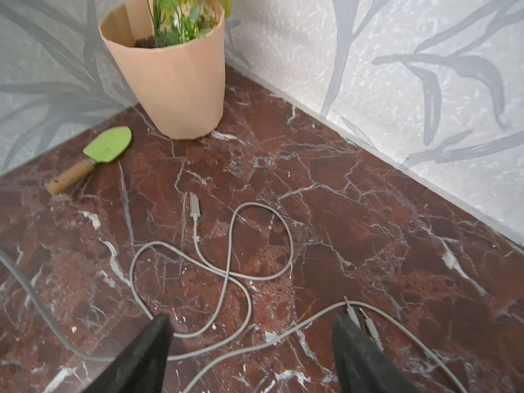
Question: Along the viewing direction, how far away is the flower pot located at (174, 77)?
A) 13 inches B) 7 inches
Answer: A) 13 inches

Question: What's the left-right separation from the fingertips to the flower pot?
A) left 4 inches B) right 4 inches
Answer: A) left 4 inches

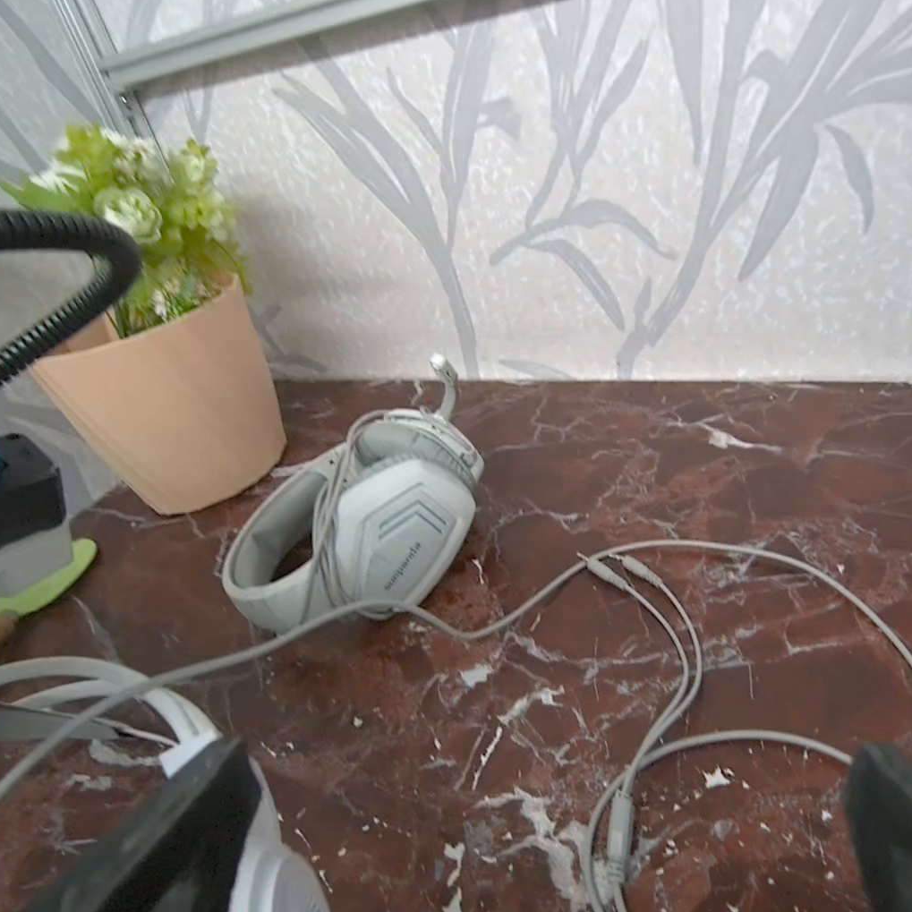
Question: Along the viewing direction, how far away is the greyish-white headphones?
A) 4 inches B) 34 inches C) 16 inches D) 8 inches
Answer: C) 16 inches

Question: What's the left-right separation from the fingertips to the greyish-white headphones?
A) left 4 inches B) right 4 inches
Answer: A) left 4 inches

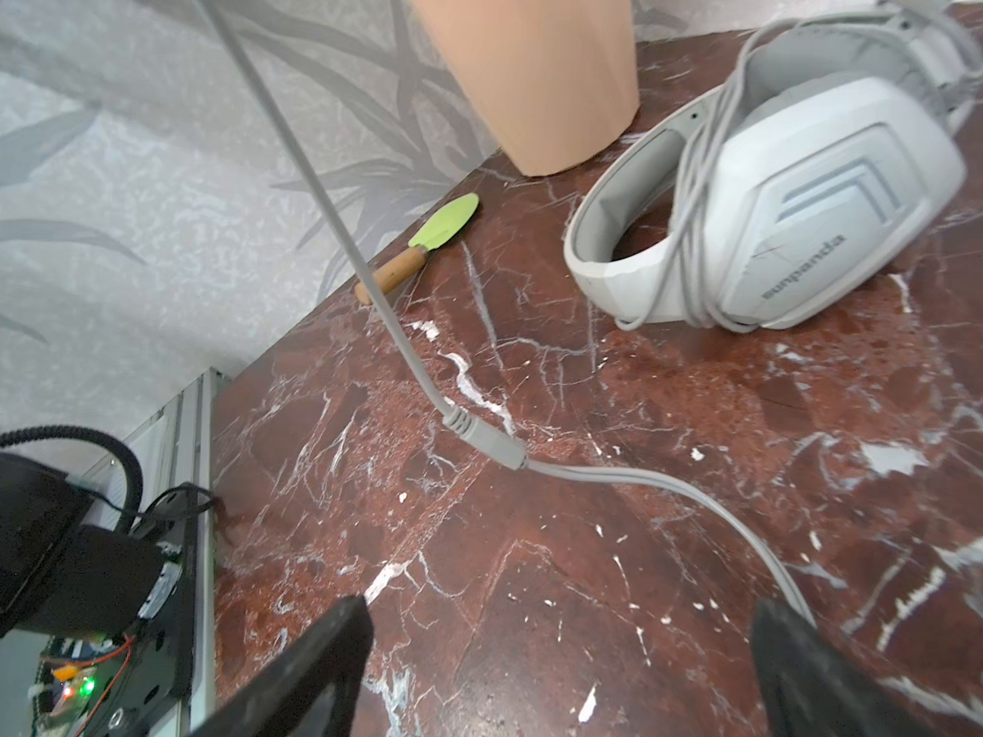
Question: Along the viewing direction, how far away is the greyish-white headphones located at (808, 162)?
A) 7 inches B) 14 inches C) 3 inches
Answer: A) 7 inches

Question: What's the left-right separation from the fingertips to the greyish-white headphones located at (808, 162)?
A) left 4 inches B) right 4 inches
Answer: B) right 4 inches

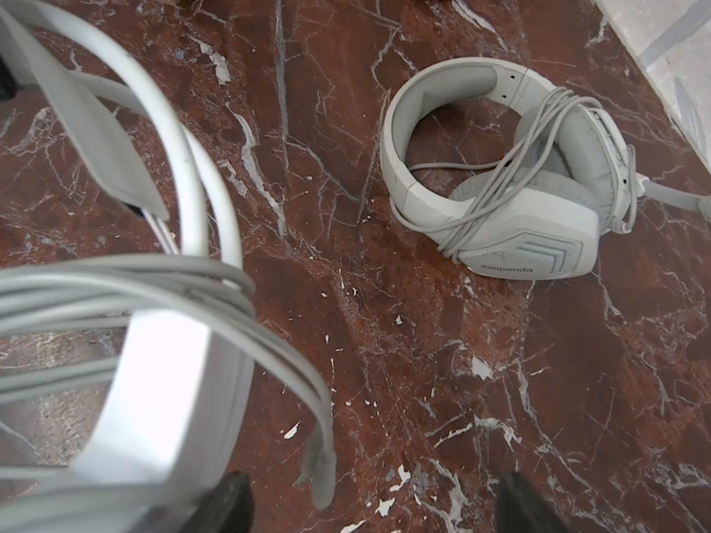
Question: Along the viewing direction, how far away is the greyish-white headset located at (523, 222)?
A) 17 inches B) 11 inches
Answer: B) 11 inches

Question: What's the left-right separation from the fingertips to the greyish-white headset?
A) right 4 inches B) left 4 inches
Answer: A) right 4 inches

